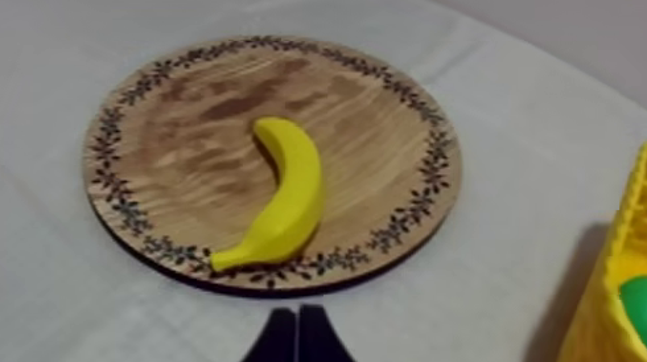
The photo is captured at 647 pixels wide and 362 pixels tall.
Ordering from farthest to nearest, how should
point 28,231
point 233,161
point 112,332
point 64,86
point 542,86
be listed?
1. point 542,86
2. point 64,86
3. point 233,161
4. point 28,231
5. point 112,332

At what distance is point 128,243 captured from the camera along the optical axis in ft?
1.023

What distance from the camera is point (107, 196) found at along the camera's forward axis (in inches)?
13.39

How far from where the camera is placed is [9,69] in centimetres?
45.2

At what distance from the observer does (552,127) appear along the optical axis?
1.551 ft

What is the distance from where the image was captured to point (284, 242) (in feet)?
0.995

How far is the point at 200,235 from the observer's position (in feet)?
1.072

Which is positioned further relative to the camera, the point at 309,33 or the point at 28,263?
the point at 309,33

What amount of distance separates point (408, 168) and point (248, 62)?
19.3cm

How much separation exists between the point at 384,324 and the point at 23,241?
0.252 metres

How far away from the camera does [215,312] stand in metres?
0.296

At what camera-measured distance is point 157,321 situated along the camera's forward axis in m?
0.286

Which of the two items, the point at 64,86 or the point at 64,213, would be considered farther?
the point at 64,86

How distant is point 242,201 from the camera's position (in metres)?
0.358

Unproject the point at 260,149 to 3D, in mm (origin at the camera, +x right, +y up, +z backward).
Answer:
(-49, 24, -399)

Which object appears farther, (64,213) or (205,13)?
(205,13)

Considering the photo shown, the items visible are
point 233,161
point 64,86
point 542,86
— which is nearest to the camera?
point 233,161

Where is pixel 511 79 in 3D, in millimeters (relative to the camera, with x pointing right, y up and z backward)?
(203, 111, -524)

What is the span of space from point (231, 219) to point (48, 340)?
0.146m

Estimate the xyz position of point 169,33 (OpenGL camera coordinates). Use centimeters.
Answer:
(-16.3, 15.9, -51.6)

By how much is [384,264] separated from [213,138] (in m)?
0.176

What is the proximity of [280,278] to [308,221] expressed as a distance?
0.039 meters

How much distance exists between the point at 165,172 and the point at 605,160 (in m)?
0.400
